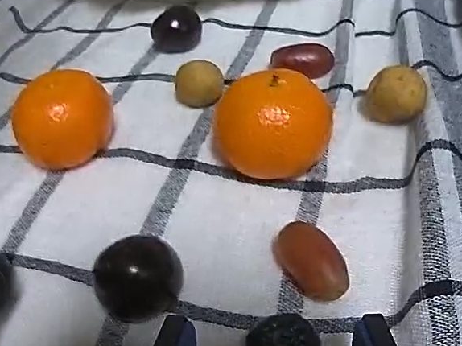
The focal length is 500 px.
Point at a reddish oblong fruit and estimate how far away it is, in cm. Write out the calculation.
Pixel: (311, 261)
Endpoints: (280, 229), (343, 295)
Size in the image = sqrt((343 - 280)^2 + (295 - 229)^2) = 91 px
Actual size: about 3.0 cm
Distance from the camera = focal length * actual size / size in the image = 500 * 3.0 / 91 = 16.5 cm
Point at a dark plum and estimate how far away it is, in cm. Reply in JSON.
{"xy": [138, 277], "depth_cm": 14.1}
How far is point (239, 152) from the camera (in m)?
0.18
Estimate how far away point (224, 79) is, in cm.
24.9
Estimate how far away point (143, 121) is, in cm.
22.6
